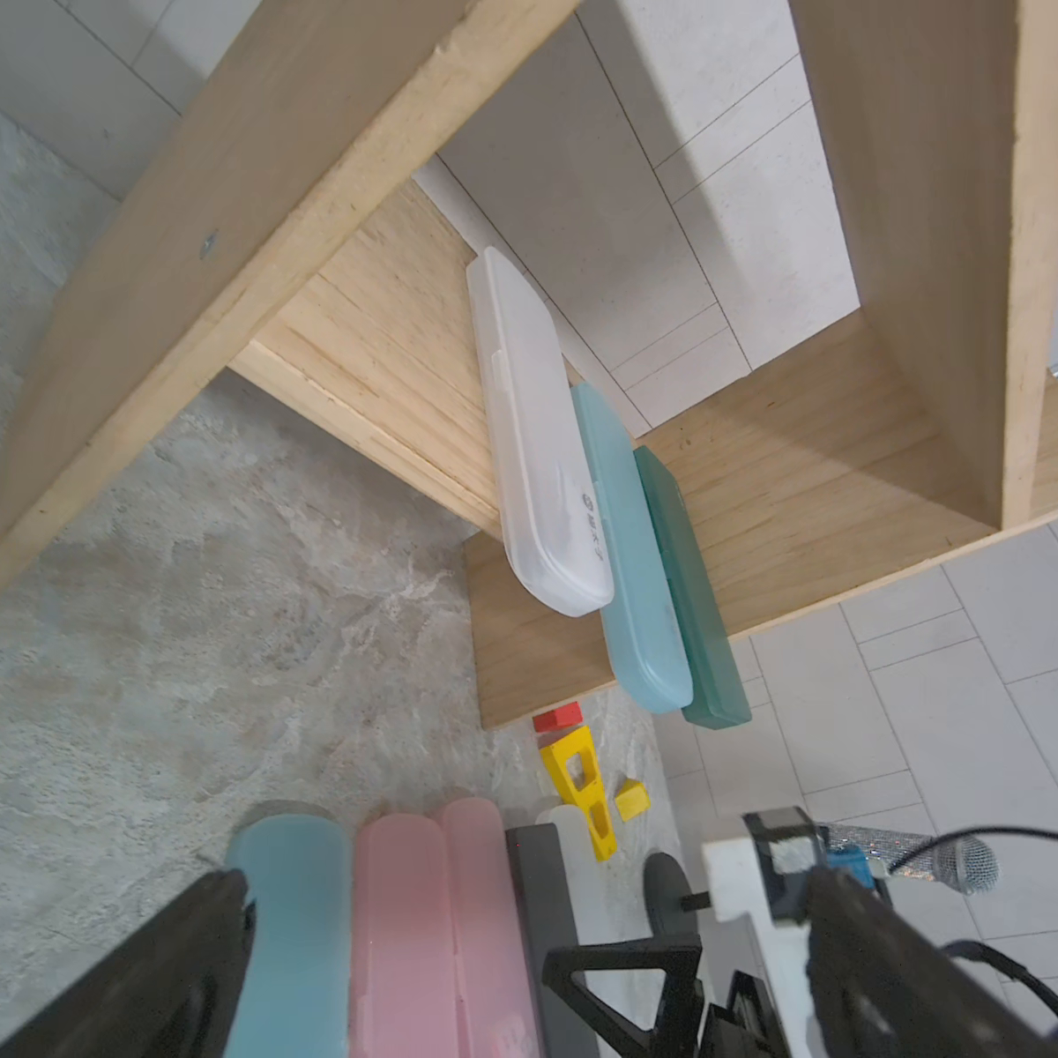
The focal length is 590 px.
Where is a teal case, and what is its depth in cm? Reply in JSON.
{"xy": [643, 633], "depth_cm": 30.8}
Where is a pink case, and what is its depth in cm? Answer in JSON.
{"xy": [495, 1001], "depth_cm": 42.2}
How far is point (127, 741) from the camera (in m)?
0.300
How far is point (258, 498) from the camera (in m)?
0.421
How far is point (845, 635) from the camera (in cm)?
80.8
